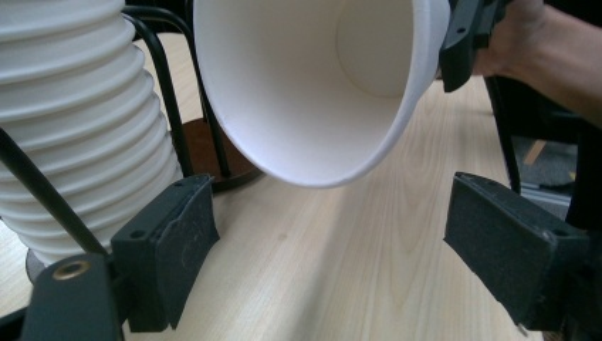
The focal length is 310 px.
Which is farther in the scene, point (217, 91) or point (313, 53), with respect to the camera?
point (313, 53)

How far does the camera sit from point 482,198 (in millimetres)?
70

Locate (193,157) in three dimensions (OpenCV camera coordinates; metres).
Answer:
(-0.089, -0.011, 0.257)

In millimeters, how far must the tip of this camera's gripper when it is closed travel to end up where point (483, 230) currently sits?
53

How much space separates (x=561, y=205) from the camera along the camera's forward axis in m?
1.16

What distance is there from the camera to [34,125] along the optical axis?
110mm

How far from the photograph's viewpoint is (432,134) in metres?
0.31

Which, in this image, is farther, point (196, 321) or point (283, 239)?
point (283, 239)

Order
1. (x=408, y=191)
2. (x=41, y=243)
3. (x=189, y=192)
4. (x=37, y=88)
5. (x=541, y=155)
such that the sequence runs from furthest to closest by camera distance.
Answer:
(x=541, y=155)
(x=408, y=191)
(x=41, y=243)
(x=37, y=88)
(x=189, y=192)

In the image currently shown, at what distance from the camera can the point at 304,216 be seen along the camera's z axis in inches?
8.66

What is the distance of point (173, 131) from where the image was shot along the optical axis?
6.90 inches

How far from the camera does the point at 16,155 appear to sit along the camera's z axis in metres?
0.10

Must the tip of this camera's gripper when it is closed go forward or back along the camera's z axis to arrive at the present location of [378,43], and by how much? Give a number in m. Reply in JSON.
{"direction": "forward", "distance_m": 0.038}

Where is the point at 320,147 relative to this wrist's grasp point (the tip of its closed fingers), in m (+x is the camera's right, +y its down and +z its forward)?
(-0.003, -0.016, 0.012)

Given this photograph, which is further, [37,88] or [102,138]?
[102,138]

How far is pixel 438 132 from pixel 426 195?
4.02 inches

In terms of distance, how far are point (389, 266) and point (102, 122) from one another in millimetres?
169

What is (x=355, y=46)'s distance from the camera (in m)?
0.16

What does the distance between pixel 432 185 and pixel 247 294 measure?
0.17m

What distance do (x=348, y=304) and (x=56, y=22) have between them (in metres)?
0.18

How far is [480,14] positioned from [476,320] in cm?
14.9

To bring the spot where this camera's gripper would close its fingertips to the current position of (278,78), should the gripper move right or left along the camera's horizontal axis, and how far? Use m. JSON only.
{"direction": "left", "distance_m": 0.020}

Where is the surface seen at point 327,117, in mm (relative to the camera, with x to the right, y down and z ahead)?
(12, -24, 140)

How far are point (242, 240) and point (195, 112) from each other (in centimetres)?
19.4

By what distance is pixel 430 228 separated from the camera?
8.41 inches

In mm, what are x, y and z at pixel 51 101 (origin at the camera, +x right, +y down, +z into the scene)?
(-88, -24, 108)

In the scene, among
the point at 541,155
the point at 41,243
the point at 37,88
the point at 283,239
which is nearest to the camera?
the point at 37,88
